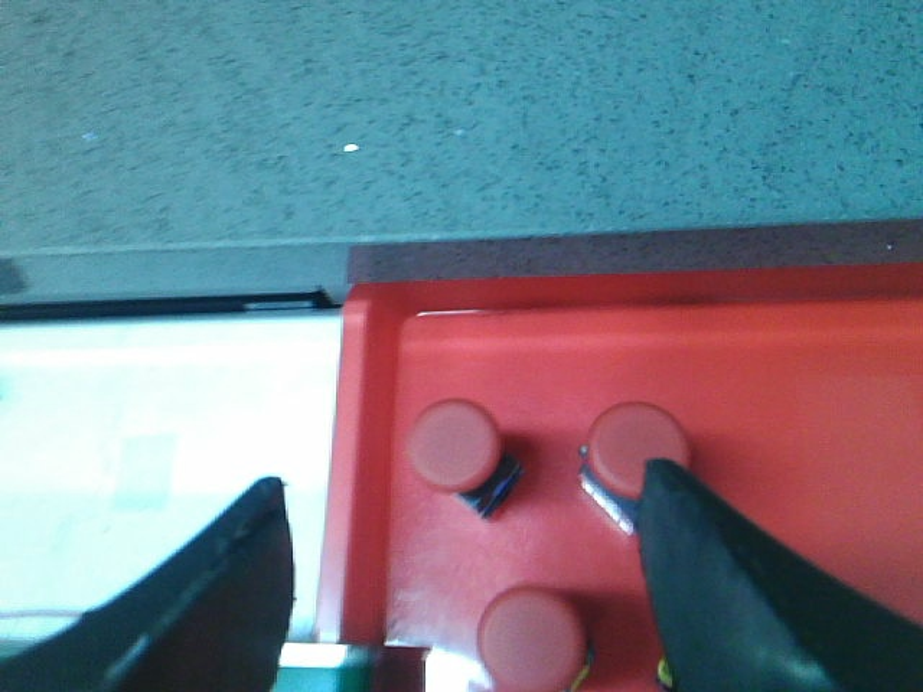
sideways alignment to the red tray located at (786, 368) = 154 millimetres to the right.
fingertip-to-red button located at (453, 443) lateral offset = 5 millimetres to the left.
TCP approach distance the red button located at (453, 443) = 146 millimetres.
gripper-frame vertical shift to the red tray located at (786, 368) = 67 millimetres down.
